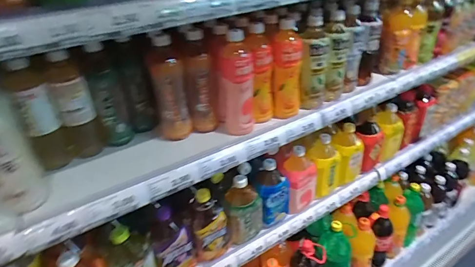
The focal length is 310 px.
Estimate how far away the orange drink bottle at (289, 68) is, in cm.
66.5
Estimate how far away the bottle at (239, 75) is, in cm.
62.6
